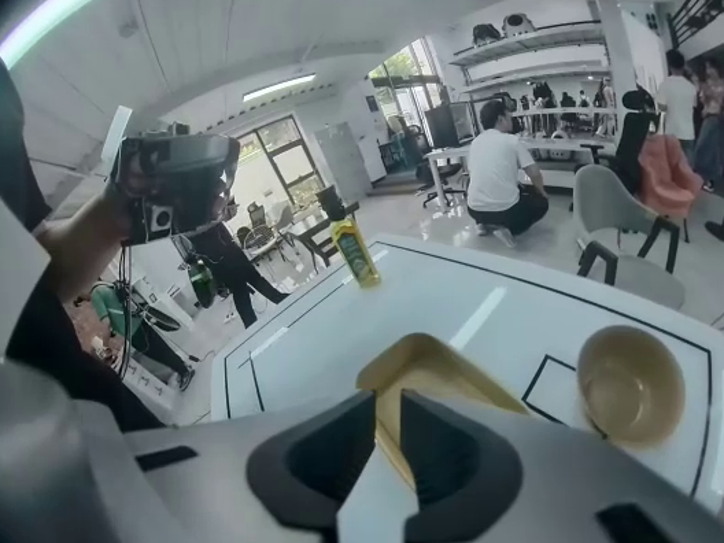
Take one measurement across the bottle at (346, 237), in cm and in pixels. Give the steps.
True span ≈ 20.3 cm
Edges: (323, 191), (371, 286)
Span in the image = √((371 − 323)² + (286 − 191)²) = 106 px
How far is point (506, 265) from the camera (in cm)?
33.4
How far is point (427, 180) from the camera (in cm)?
270.8
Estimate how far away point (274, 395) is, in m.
0.29
